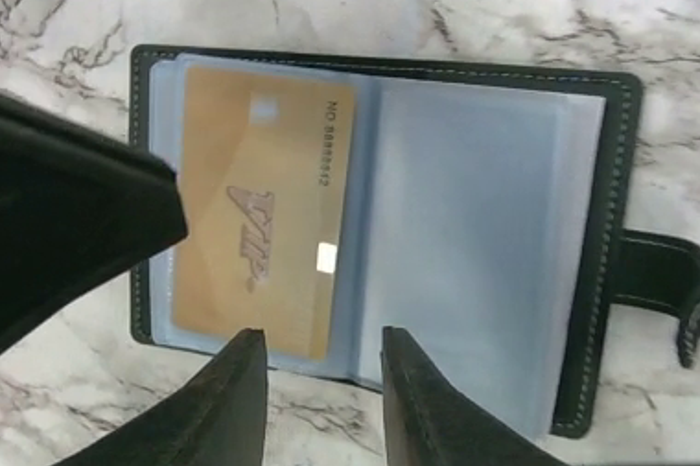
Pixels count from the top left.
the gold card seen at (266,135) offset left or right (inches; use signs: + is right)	-0.7
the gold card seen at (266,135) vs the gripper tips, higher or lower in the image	higher
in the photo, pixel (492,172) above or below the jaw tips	above
